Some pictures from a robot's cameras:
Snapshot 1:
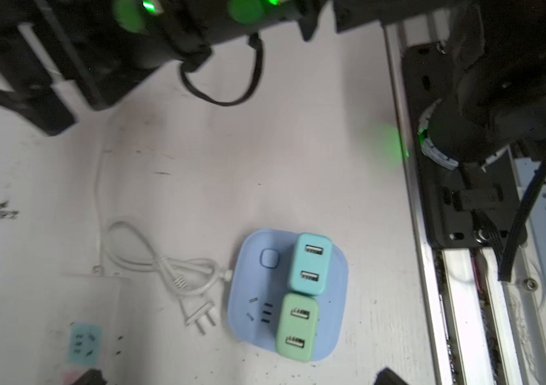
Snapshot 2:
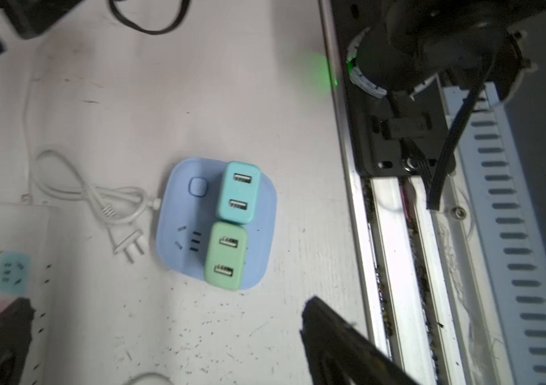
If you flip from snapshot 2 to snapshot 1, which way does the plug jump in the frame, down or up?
Down
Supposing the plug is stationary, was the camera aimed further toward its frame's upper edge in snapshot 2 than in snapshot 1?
No
